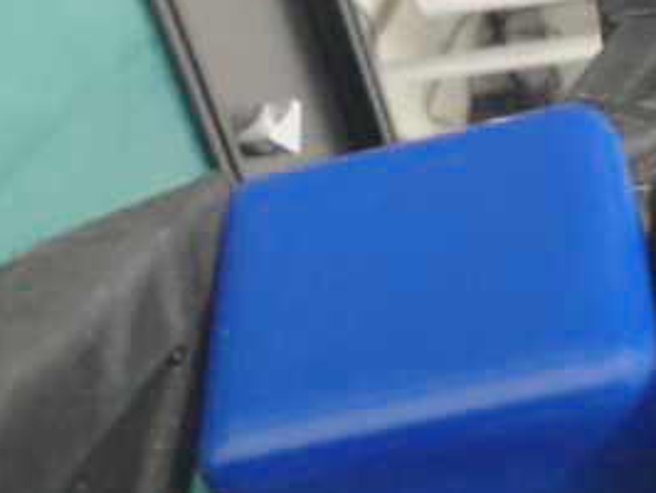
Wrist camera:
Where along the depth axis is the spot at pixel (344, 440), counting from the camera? 12.5 cm.
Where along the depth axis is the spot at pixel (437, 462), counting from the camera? 12.6 cm.
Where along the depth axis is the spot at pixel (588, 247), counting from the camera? 13.3 cm.
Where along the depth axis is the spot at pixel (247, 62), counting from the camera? 70.5 cm.
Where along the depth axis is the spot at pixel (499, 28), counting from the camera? 165.7 cm.
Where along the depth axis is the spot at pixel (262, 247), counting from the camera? 14.3 cm.
